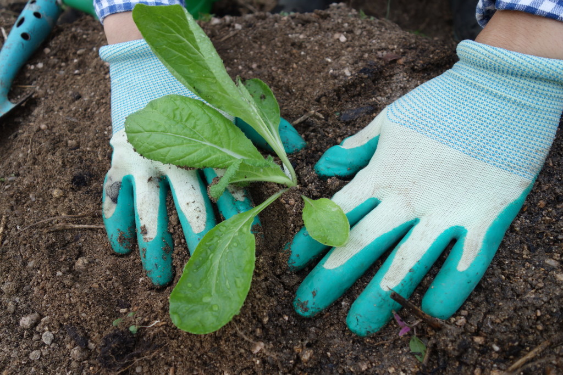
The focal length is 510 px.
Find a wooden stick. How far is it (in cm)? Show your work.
Pixel: (55, 218)
Endpoints: (18, 231), (91, 212)
Size in pixels = sqrt((91 - 18)**2 + (231 - 212)**2) = 75 px
Physical size ~ 6.1 cm
Depth = focal length * physical size / size in pixels = 510 * 6.1 / 75 = 41.5 cm
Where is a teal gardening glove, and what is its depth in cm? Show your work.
Pixel: (154, 177)
Endpoints: (133, 42), (170, 279)
Size in pixels = sqrt((170 - 133)**2 + (279 - 42)**2) = 240 px
Physical size ~ 18.9 cm
Depth = focal length * physical size / size in pixels = 510 * 18.9 / 240 = 40.2 cm
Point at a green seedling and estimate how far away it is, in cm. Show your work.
Pixel: (221, 150)
Endpoints: (181, 6), (237, 312)
Size in pixels = sqrt((237 - 181)**2 + (312 - 6)**2) = 311 px
Physical size ~ 21.2 cm
Depth = focal length * physical size / size in pixels = 510 * 21.2 / 311 = 34.8 cm
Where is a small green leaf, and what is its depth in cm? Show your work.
Pixel: (217, 275)
Endpoints: (187, 330), (282, 190)
Size in pixels = sqrt((282 - 187)**2 + (330 - 190)**2) = 169 px
Physical size ~ 11.0 cm
Depth = focal length * physical size / size in pixels = 510 * 11.0 / 169 = 33.2 cm
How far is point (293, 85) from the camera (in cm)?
47.3
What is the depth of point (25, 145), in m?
0.462
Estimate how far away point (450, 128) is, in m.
0.374
